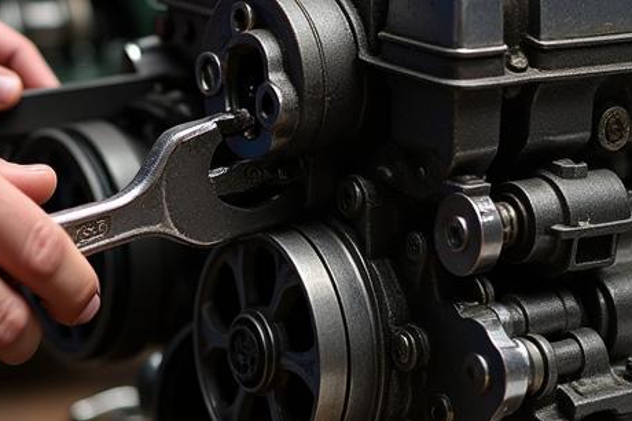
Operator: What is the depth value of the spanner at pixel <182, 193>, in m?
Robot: 1.156 meters.
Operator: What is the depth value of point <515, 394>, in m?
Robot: 1.105 meters.
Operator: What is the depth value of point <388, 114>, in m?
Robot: 1.150 meters.
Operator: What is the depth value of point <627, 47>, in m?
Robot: 1.137 meters.
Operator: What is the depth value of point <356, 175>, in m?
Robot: 1.156 meters.
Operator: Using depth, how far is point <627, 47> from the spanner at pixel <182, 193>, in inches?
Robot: It comes to 7.7 inches.
